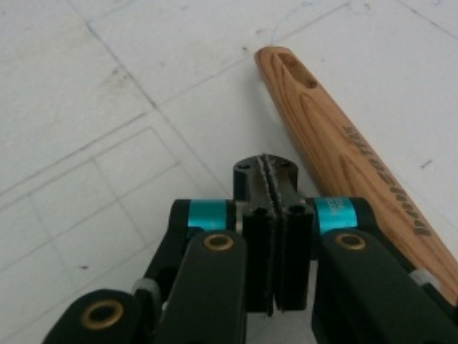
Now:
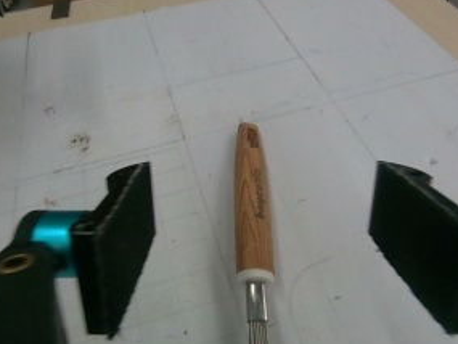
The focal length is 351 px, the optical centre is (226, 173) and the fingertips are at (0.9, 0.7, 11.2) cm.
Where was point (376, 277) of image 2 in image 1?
out of view
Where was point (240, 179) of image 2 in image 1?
[329, 157]
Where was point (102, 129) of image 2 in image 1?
out of view
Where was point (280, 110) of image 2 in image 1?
[302, 17]
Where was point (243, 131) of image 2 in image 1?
[274, 61]
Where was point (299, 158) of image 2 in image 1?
[379, 89]
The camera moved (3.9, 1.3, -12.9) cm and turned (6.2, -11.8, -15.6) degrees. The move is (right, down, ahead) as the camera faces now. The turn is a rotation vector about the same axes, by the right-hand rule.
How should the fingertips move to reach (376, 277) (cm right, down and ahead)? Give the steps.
In image 1: out of view, so can't triangulate
Depth ≈ 19.8 cm
Right of the camera = (x − centre x) × depth ÷ focal length = (376 − 226) × 19.8 ÷ 351 = 8.5 cm
Down from the camera = (y − centre y) × depth ÷ focal length = (277 − 173) × 19.8 ÷ 351 = 5.9 cm
Offset = (right, down, depth) − fingertips = (8.5, 5.9, 19.8) − (0.9, 0.7, 11.2) = (7.6, 5.2, 8.6) cm
Is that point where the fingertips would close? no
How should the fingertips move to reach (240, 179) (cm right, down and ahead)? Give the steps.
In image 1: (329, 157)
Lens distortion: small
With the camera's turn undone = (329, 157) rotated by (-6.2, 11.8, 15.6) degrees = (409, 236)
Disparity in x = 409 − 240 = 169 px
Pixels from centre = 409 − 226 = 183 px
Depth = (focal length × move right − pixels from centre × move ahead) ÷ disparity = (351 × 3.9 − 183 × (-12.9)) ÷ 169 = (1368.9 − (-2360.7)) ÷ 169 = 3729.6 ÷ 169 = 22.1 cm
Right of the camera = (x − centre x) × depth ÷ focal length = (240 − 226) × 22.1 ÷ 351 = 0.9 cm
Down from the camera = (y − centre y) × depth ÷ focal length = (179 − 173) × 22.1 ÷ 351 = 0.4 cm
Offset = (right, down, depth) − fingertips = (0.9, 0.4, 22.1) − (0.9, 0.7, 11.2) = (0.0, -0.3, 10.9) cm
Is that point where the fingertips would close? no
